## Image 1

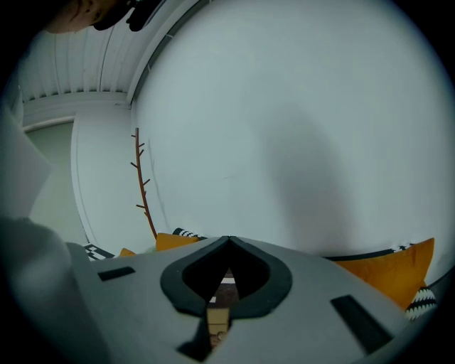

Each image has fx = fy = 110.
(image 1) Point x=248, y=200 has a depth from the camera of 16.7 inches.
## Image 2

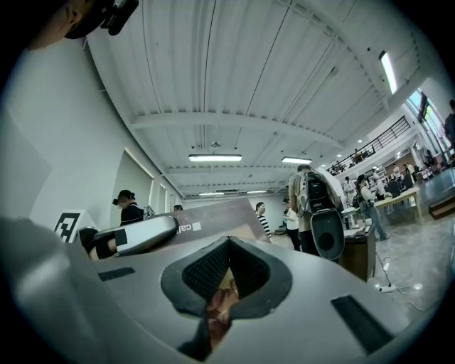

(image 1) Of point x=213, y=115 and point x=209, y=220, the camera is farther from point x=209, y=220.
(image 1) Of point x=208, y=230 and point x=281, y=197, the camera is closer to point x=281, y=197.
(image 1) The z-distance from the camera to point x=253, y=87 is 12.9 inches.
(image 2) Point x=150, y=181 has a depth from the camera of 103.3 inches.
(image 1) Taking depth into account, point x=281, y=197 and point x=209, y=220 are 15.8 inches apart.
